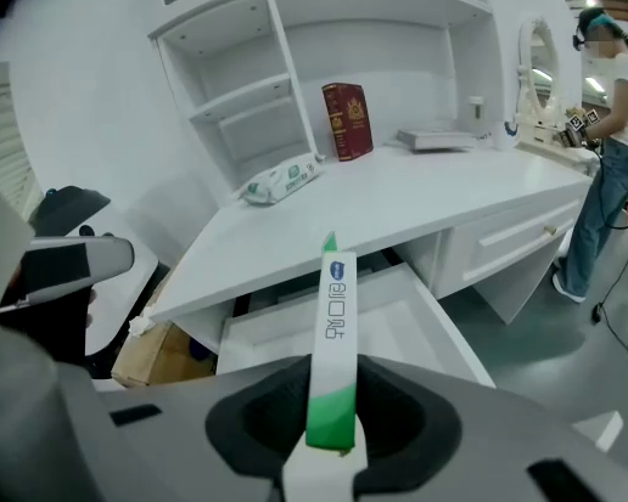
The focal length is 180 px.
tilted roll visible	false
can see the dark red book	true
